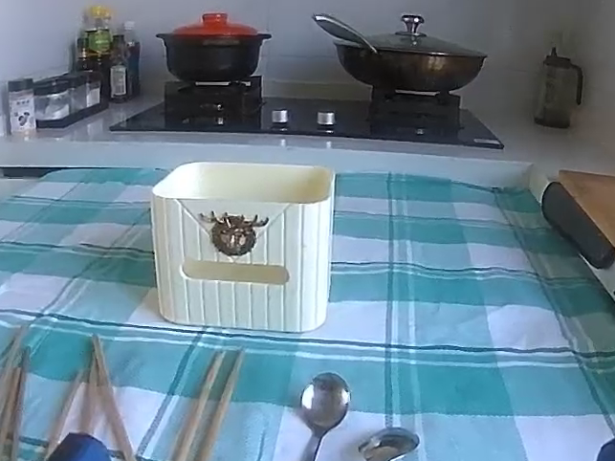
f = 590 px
Confirm or deny: the cream utensil holder located at <240, 233> is wider than 6 centimeters. Write 1 for yes and 0 for no.
1
which one is more distant the cream utensil holder located at <240, 233> or the wok located at <409, 60>
Use a full sentence.
When the cream utensil holder located at <240, 233> and the wok located at <409, 60> are compared by camera distance, the farther is the wok.
Judging from the image, how far is the cream utensil holder located at <240, 233> from the wok located at <409, 60>? Round it. Reply in plain English.
Straight-line distance, the cream utensil holder located at <240, 233> to the wok located at <409, 60>: 71 centimeters.
How much distance separates the camera from the red-lidded pot? Round it. Use a full sentence.
Looking through the camera, the red-lidded pot is about 113 centimeters away.
